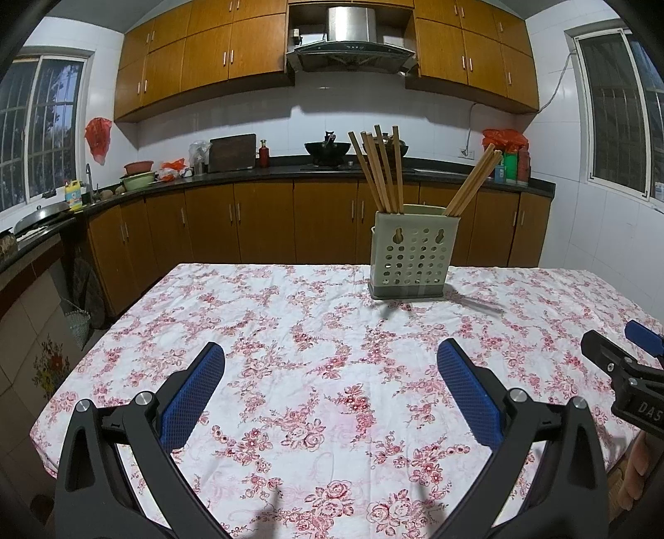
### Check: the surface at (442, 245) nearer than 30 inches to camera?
Yes

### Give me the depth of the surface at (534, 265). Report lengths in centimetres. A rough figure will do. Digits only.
164

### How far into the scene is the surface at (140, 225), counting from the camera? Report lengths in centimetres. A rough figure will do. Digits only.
147

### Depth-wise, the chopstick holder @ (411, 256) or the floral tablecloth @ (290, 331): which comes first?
floral tablecloth

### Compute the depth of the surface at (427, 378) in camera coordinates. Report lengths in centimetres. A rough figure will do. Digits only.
26

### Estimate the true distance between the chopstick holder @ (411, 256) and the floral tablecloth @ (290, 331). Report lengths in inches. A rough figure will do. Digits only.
9

